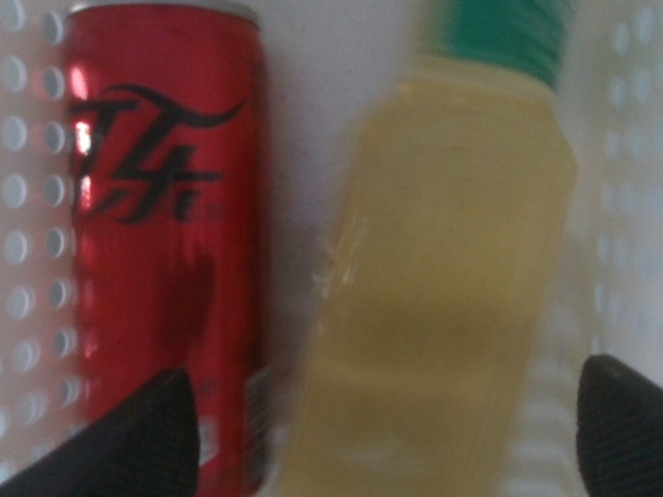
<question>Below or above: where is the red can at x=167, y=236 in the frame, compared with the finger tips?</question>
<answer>Above.</answer>
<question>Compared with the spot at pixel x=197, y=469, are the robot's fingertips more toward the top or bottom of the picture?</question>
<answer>Top.</answer>
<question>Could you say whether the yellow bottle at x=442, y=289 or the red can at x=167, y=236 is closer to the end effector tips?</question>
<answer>The yellow bottle.</answer>
